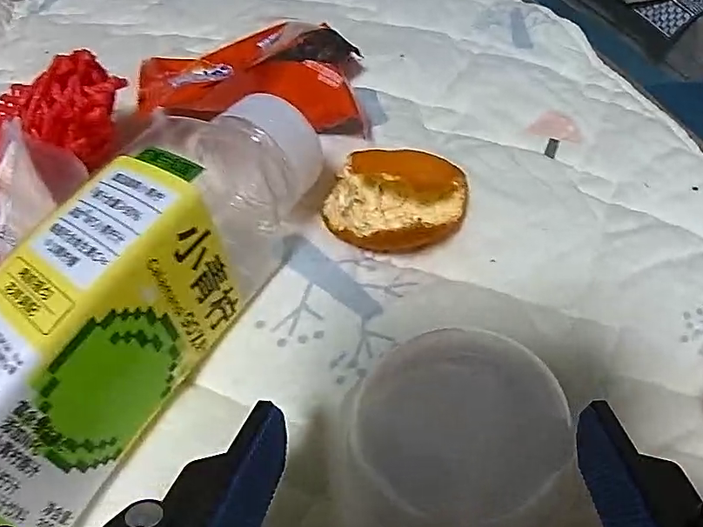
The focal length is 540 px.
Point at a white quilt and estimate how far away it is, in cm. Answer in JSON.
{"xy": [517, 100], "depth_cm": 24.8}
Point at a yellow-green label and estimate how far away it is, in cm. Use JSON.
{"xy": [82, 335], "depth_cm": 10.1}
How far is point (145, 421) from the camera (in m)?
0.129
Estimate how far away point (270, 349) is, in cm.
15.7
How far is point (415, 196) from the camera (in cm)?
17.8
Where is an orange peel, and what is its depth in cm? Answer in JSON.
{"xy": [395, 200], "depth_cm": 17.7}
